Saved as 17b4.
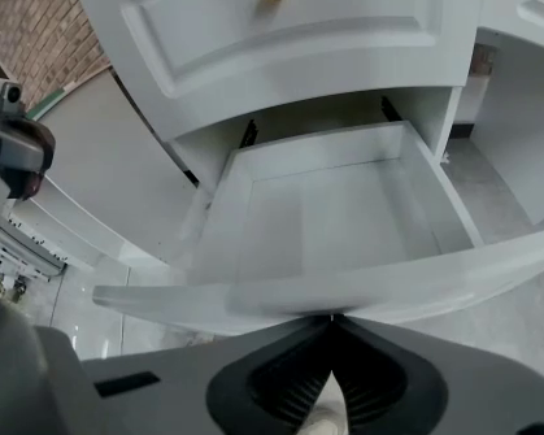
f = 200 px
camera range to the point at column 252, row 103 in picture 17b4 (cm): 21
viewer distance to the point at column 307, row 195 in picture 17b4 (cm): 35
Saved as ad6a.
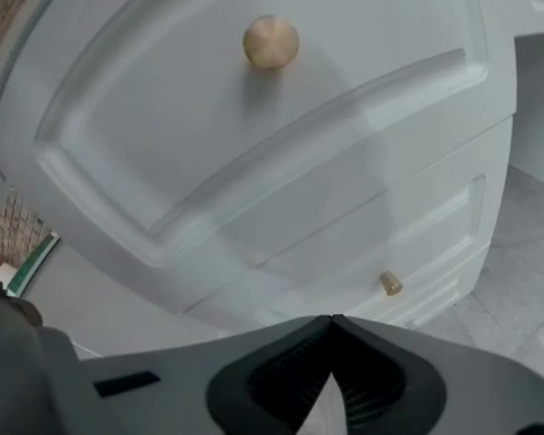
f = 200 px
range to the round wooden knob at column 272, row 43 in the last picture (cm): 6
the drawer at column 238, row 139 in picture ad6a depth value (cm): 10
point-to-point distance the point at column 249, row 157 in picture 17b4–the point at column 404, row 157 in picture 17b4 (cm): 29
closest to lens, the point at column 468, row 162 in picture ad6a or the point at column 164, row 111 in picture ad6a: point at column 164, row 111 in picture ad6a
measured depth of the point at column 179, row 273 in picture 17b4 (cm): 89
